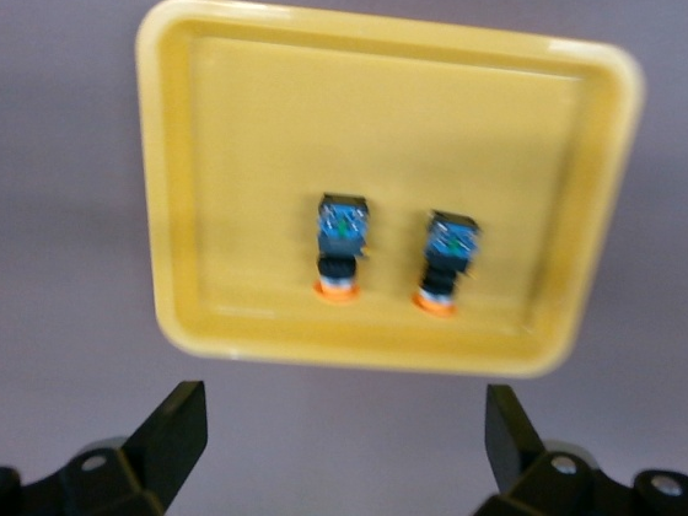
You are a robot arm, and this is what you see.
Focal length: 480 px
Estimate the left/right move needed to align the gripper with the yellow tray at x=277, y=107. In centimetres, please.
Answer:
That's 6.4 cm left.
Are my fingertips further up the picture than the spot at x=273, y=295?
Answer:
No.
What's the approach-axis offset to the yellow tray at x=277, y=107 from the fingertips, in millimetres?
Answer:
That'd be 195 mm.
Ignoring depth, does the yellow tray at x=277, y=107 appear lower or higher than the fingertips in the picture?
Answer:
The yellow tray at x=277, y=107 is higher in the picture.
